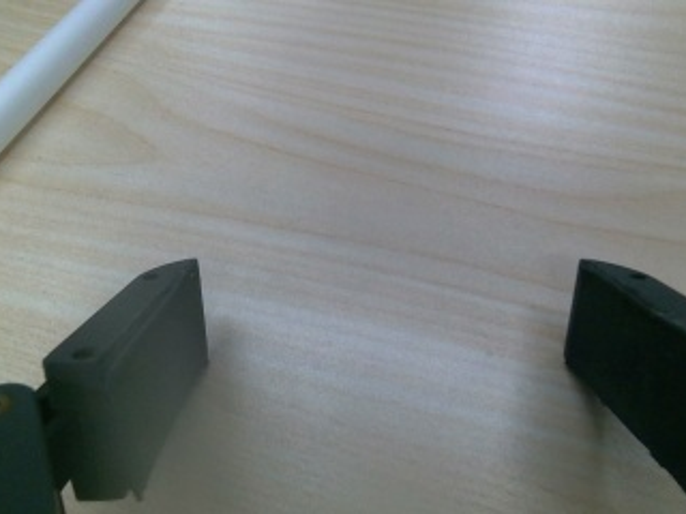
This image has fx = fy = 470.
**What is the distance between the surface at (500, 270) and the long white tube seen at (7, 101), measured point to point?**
0.148m

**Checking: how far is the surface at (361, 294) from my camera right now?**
0.116m

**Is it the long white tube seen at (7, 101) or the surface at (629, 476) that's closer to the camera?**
The surface at (629, 476)

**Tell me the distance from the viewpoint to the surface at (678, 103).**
0.144m

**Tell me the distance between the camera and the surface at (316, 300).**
0.115m

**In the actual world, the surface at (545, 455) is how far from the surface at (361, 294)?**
0.054m

